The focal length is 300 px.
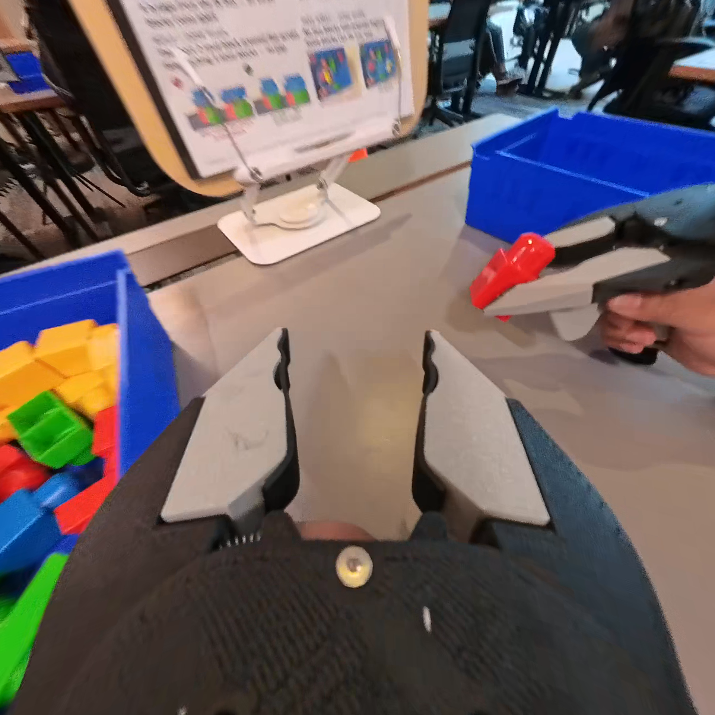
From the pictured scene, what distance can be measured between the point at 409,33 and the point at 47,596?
0.576 meters

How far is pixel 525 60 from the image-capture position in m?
3.555

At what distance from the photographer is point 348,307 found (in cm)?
35.3

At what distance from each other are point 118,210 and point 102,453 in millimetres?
2752

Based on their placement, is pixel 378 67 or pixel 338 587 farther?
pixel 378 67

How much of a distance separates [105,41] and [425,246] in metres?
0.353

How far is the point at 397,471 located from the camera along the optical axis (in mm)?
236

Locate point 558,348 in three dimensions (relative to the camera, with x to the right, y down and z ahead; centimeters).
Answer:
(20.2, -0.9, 30.2)

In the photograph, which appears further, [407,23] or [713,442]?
[407,23]

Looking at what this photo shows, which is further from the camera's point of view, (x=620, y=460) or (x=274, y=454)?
(x=620, y=460)

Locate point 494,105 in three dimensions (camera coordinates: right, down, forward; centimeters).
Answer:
(149.7, -274.5, 327.3)

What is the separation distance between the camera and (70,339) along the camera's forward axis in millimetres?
249

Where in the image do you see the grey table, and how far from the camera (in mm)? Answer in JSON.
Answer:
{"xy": [348, 278], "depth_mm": 386}

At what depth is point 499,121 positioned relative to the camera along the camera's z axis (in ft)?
2.390

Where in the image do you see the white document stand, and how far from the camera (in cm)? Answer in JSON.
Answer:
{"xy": [297, 224], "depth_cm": 45.6}

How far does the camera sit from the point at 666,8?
1.409m

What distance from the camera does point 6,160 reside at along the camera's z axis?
159.7 cm

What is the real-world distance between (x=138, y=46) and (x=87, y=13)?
0.094ft

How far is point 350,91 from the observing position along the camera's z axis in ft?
1.077
